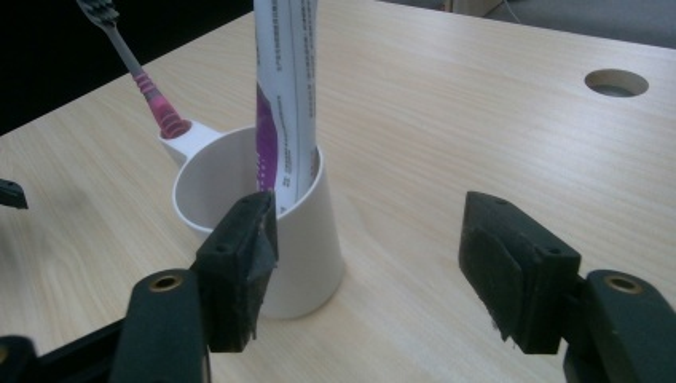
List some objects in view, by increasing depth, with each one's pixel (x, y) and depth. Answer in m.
1. white toothpaste tube: [286, 29], 0.146 m
2. white plastic cup: [217, 169], 0.196 m

